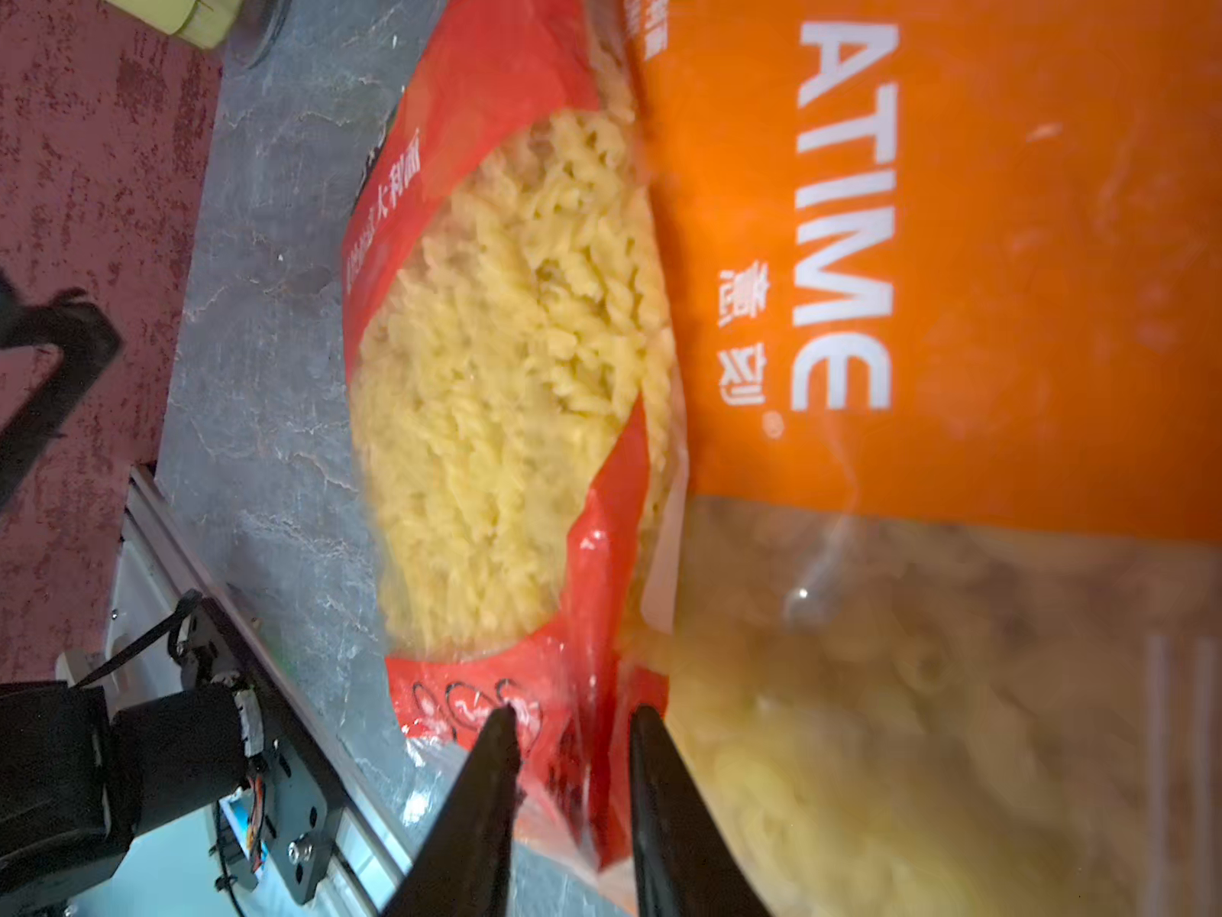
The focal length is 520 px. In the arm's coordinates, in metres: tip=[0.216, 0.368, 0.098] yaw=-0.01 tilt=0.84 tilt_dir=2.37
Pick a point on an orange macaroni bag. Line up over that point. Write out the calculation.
Orange macaroni bag: pixel (1031, 319)
Spot straight below the gripper: (571, 732)
Offset right in the image ~ 0.070 m
Offset up in the image ~ 0.068 m
Image right, in the arm's axes = (cos(yaw), sin(yaw)) = (cos(-0.01), sin(-0.01)) = (1.000, -0.010)
Image up, in the arm's axes = (-sin(yaw), cos(yaw)) = (0.010, 1.000)
Move = offset right * image right + offset up * image up = 0.070 * (1.000, -0.010) + 0.068 * (0.010, 1.000) = (0.071, 0.067) m
Target = tip + move = (0.216, 0.368) + (0.071, 0.067) = (0.287, 0.435) m
Distance to move = sqrt(0.071**2 + 0.067**2) = 0.098 m
Lined up to begin with (within 0.02 m)? 0.098 >= 0.02, so no
